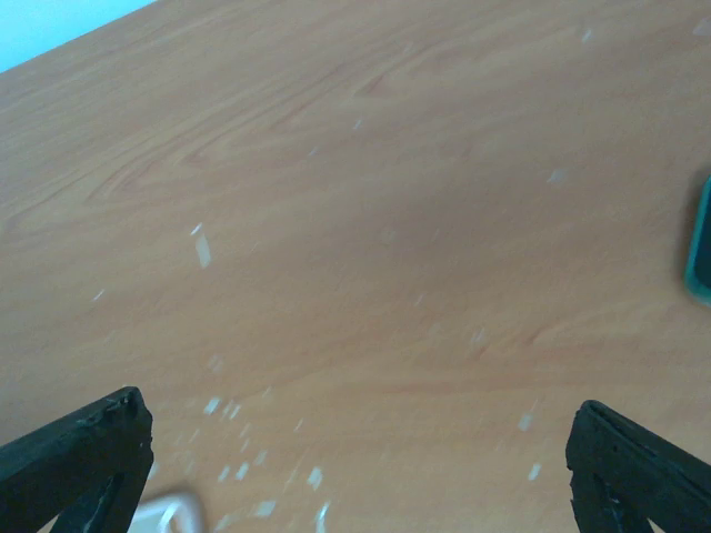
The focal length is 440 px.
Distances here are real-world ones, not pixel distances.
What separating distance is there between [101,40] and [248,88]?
200mm

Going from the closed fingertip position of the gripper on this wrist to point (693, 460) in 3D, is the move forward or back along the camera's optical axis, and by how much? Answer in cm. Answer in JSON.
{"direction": "back", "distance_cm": 2.7}

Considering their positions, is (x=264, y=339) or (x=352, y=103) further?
(x=352, y=103)

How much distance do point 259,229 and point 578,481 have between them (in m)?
0.246

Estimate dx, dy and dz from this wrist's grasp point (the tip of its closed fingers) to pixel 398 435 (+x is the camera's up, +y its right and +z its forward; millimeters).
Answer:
(-59, 22, 136)

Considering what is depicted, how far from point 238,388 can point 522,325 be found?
0.561ft

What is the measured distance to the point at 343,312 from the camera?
26.2 centimetres

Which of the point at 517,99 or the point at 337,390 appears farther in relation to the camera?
the point at 517,99

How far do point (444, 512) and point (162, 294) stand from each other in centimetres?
22.6

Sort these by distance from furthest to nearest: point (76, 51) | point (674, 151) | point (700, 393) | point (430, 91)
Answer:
point (76, 51)
point (430, 91)
point (674, 151)
point (700, 393)

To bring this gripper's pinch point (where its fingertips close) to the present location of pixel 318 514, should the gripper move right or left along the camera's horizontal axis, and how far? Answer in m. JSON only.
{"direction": "left", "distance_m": 0.021}

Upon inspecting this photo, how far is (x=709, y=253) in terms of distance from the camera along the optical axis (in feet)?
0.687

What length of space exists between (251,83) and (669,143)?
0.286 metres

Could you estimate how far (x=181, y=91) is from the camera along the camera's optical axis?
0.364m

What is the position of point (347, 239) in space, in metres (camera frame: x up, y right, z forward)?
(0.016, -0.005, 0.276)

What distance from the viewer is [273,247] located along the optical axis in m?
0.290

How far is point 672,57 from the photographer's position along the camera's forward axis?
0.249 metres

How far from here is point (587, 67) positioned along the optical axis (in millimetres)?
263

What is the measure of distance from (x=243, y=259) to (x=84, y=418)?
22.2cm

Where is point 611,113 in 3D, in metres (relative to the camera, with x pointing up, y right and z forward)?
(0.087, 0.149, 0.249)

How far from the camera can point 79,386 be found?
0.303 m

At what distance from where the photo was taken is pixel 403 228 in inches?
10.51

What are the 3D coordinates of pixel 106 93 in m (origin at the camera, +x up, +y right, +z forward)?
(0.156, -0.227, 0.393)

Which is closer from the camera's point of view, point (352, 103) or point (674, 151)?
point (674, 151)

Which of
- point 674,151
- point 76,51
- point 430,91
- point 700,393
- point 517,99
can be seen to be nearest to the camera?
point 700,393

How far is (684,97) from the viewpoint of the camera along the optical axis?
24.0 cm

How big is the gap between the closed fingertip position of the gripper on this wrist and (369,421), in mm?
153
